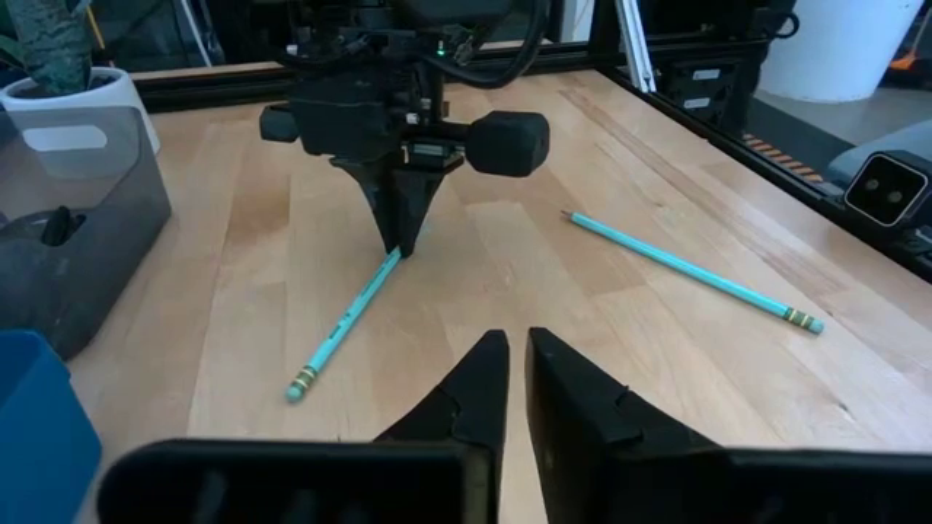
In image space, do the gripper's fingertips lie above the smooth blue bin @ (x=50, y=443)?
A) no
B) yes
B
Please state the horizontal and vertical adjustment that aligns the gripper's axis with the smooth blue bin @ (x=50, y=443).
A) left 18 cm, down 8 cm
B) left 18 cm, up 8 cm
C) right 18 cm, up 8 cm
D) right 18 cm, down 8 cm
A
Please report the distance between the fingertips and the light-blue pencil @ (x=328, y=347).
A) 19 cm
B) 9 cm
A
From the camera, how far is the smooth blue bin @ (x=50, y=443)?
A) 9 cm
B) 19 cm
B
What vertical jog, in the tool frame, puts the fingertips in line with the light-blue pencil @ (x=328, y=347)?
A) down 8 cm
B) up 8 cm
A
